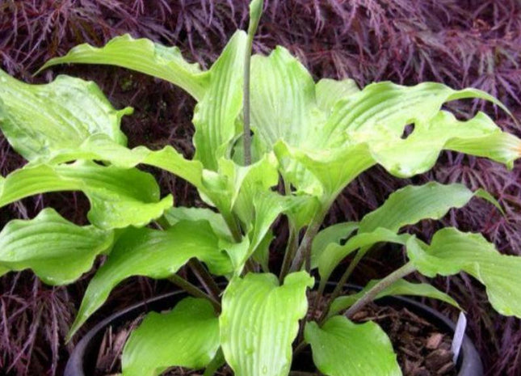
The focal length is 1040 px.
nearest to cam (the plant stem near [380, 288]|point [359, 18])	plant stem near [380, 288]
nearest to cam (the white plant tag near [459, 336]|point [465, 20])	white plant tag near [459, 336]
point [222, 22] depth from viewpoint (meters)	1.18
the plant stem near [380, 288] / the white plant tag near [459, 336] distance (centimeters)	10
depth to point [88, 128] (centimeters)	105
